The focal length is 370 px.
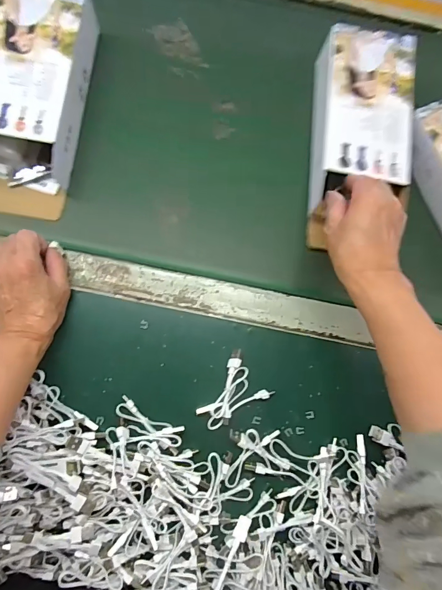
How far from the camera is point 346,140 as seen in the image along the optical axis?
43.0 cm

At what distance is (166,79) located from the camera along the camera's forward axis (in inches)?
18.93

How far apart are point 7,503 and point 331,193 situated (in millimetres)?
448

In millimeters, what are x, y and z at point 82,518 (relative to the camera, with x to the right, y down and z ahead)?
(-135, 218, 328)

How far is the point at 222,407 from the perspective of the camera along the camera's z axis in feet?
1.24

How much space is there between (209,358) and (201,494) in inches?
5.52

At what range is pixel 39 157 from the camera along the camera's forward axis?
0.44 metres

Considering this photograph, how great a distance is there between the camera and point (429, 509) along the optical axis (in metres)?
0.27

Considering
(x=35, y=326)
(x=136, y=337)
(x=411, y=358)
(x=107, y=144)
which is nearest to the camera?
(x=411, y=358)

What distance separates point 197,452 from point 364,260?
0.25 m

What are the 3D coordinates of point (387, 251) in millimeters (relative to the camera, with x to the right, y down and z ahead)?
(148, -36, 346)

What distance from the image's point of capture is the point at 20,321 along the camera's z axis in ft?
1.12

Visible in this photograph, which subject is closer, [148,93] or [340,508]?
[340,508]

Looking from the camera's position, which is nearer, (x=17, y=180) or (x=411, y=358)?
(x=411, y=358)

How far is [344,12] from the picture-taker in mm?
541

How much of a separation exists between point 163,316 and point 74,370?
0.11 meters

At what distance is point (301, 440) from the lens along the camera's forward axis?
0.40 meters

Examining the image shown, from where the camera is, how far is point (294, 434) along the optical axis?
39.7 centimetres

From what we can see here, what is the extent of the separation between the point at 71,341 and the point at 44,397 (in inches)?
2.55

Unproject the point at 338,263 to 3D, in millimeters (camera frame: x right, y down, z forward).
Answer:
(109, -27, 358)

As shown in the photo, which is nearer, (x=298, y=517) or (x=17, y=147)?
(x=298, y=517)

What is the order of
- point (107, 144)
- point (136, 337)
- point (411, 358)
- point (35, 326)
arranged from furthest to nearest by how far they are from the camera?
point (107, 144)
point (136, 337)
point (35, 326)
point (411, 358)

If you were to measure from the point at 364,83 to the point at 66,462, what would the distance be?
52.1 cm
